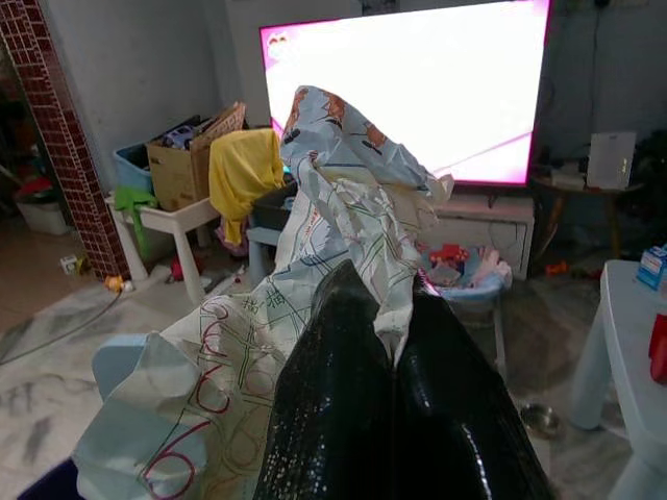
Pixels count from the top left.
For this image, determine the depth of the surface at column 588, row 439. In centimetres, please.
Approx. 96.3 cm.

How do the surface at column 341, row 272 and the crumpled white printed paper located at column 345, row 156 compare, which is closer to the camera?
The surface at column 341, row 272.

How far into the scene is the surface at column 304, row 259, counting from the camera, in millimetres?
Approx. 108 mm.

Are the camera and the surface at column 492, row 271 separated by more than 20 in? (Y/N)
Y.

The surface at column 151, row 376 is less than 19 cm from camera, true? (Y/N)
Y.

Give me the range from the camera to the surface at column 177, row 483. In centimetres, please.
Approx. 6.6 cm.

